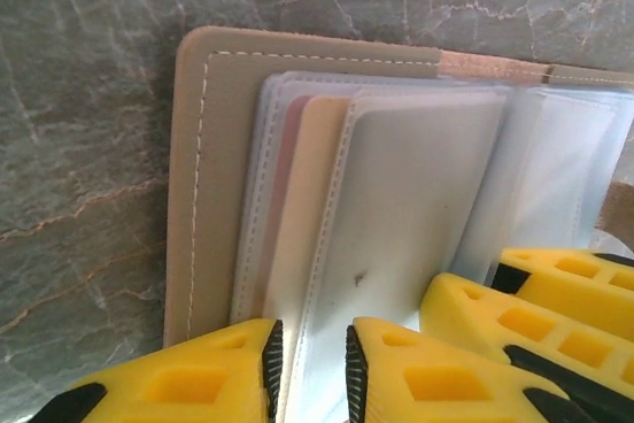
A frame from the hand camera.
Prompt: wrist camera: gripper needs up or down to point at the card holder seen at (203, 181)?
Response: up

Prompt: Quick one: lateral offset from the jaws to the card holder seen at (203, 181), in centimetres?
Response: left by 1.8

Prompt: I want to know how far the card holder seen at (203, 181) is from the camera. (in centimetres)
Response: 7.5

